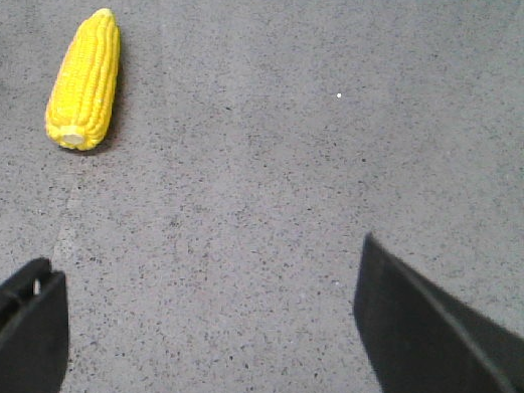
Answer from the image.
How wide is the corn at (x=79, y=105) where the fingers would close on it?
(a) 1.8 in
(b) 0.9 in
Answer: a
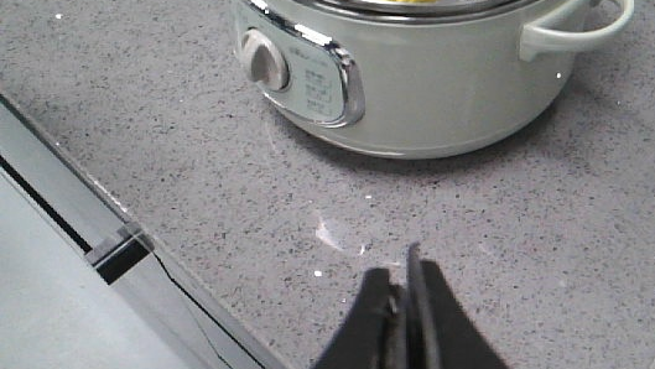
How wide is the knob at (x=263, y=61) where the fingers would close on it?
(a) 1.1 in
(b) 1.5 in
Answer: b
